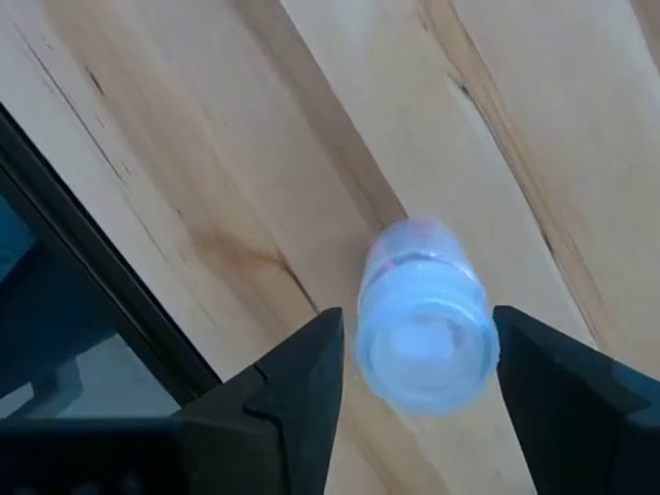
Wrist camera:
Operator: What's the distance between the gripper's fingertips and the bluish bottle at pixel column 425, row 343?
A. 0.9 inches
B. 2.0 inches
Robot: A. 0.9 inches
